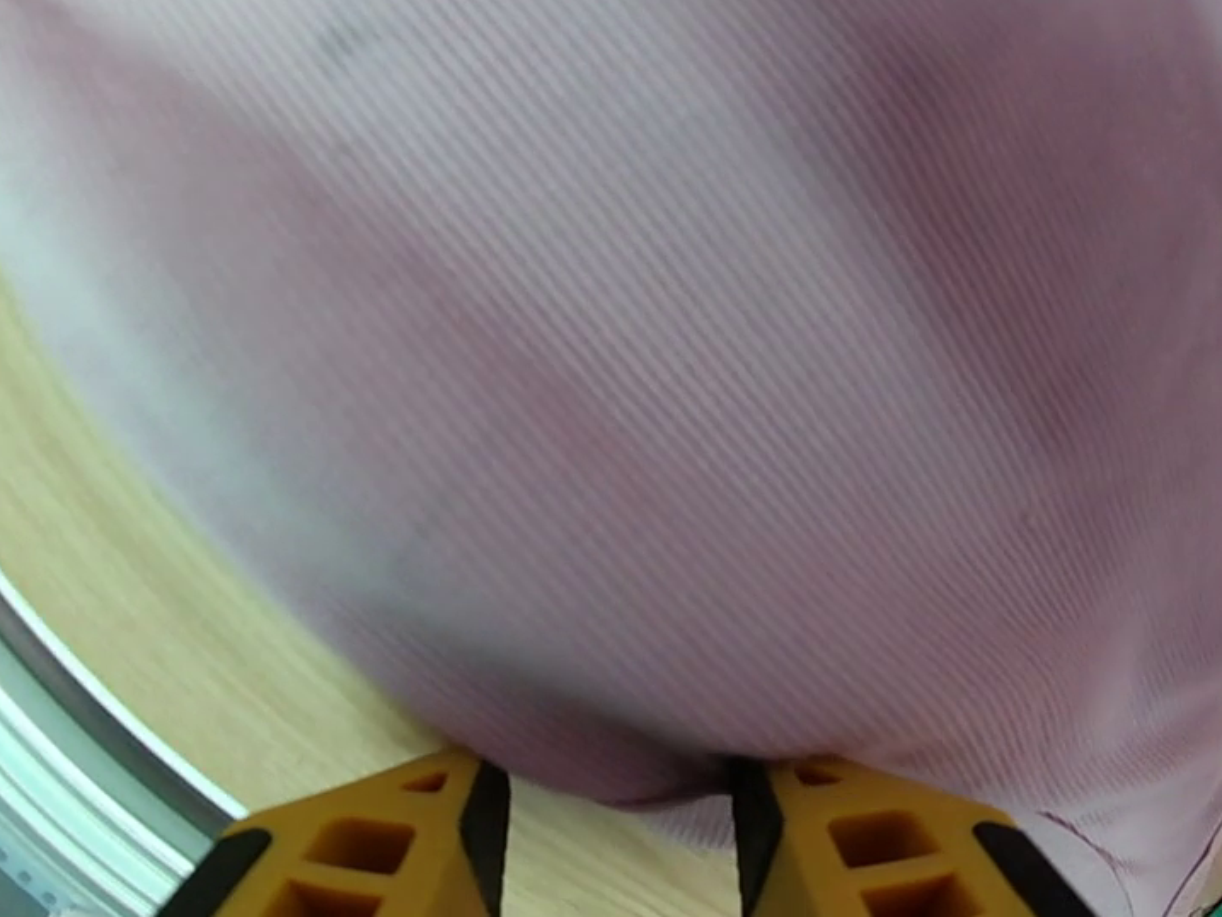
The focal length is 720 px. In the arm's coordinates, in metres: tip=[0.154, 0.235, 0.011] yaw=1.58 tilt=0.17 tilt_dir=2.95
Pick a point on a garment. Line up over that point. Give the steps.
Garment: at (699, 314)
Where the gripper would land: (631, 775)
Error right in the picture ≈ 0.008 m
Error up in the picture ≈ 0.062 m
Picture right, in the arm's axes = (cos(yaw), sin(yaw)) = (cos(1.58), sin(1.58)) = (-0.009, 1.000)
Picture up, in the arm's axes = (-sin(yaw), cos(yaw)) = (-1.000, -0.009)
Move = error right × picture right + error up × picture up = 0.008 × (-0.009, 1.000) + 0.062 × (-1.000, -0.009) = (-0.062, 0.007) m
New position = tip + move = (0.154, 0.235) + (-0.062, 0.007) = (0.092, 0.242) m
Distance to move = √((-0.062)² + 0.007²) = 0.062 m
Lined up already (within 0.02 m)? 0.062 ≥ 0.02, so no
